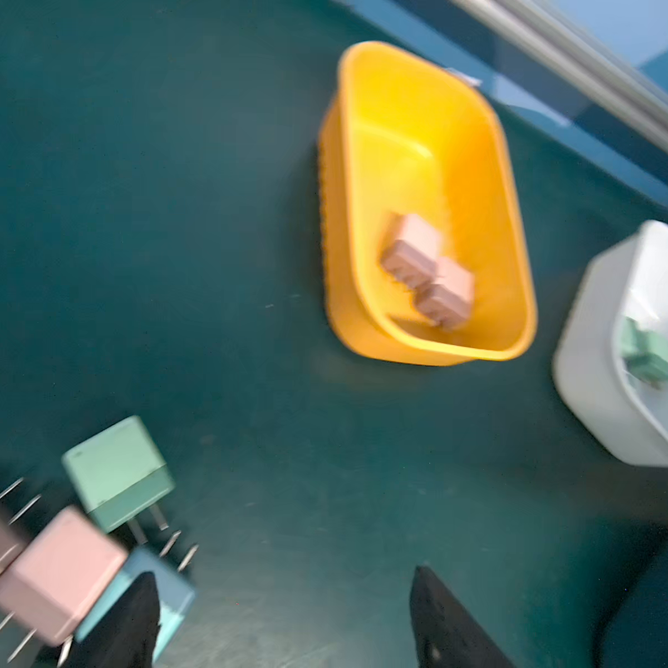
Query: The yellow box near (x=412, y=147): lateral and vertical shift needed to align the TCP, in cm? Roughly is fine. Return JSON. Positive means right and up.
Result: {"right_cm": 13, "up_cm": 9}
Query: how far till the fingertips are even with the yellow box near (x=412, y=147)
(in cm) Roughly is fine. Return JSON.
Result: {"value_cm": 36}
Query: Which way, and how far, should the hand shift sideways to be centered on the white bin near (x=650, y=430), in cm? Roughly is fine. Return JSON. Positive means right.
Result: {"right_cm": 32}
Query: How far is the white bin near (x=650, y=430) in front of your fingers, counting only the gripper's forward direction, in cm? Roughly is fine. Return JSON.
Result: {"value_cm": 20}
